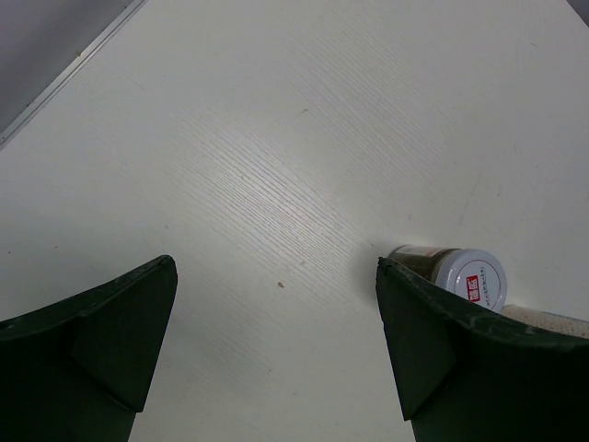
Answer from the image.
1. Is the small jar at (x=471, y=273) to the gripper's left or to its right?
Right, as far as I can tell.
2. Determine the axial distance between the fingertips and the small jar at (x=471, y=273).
That'd be 6.8 centimeters.
